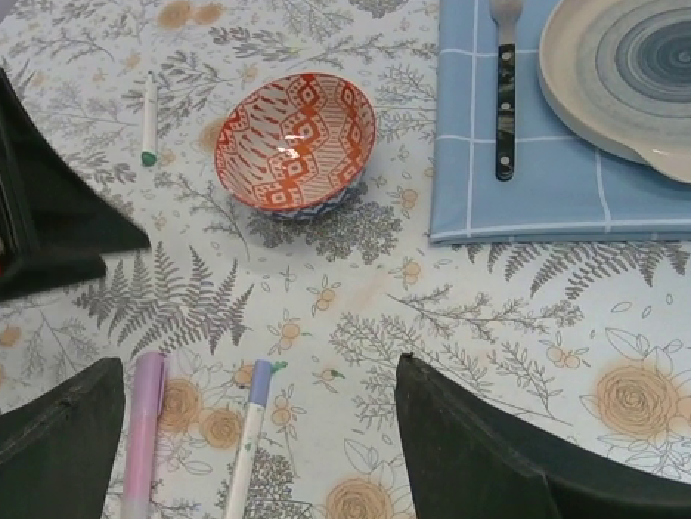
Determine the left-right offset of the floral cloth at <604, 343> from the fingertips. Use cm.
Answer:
right 20.4 cm
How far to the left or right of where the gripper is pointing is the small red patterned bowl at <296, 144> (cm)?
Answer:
right 2.5 cm
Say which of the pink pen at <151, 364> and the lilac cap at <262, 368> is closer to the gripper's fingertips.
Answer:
the lilac cap
